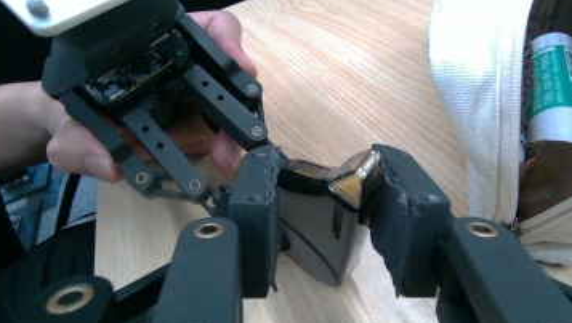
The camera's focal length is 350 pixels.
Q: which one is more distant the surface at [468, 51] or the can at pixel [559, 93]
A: can at pixel [559, 93]
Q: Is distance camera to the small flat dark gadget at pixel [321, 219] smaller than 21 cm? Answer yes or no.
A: Yes
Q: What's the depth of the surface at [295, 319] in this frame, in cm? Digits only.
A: 14.9
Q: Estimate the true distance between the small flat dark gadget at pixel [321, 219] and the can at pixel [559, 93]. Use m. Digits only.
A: 0.142
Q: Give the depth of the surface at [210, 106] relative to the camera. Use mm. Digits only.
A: 167
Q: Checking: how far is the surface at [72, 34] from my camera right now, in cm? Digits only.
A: 14.1
